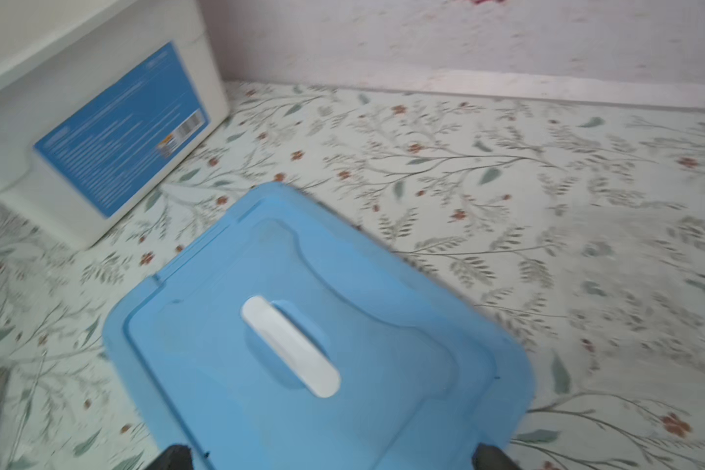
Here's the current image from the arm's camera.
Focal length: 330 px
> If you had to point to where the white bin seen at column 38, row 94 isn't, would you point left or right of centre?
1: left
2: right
2: right
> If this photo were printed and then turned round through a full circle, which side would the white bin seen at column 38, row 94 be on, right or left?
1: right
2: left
2: left
